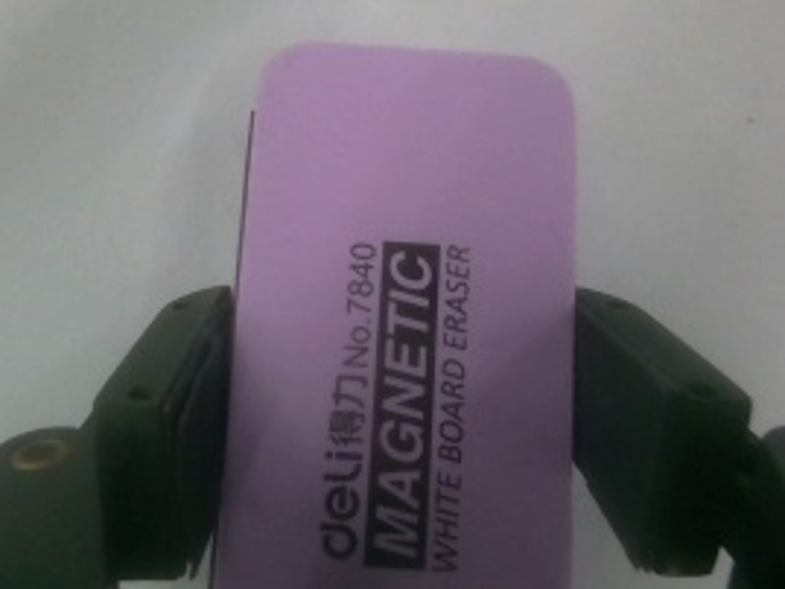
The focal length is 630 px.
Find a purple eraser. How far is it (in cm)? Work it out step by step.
Pixel: (395, 535)
Endpoints: (234, 343), (569, 353)
Apparent size = √((569 − 234)² + (353 − 343)²) = 335 px
Real size ≈ 4.3 cm
Distance from the camera = focal length × real size / apparent size = 630 × 4.3 / 335 = 8.1 cm
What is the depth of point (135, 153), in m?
0.124
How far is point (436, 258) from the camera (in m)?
0.081
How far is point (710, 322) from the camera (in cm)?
12.1
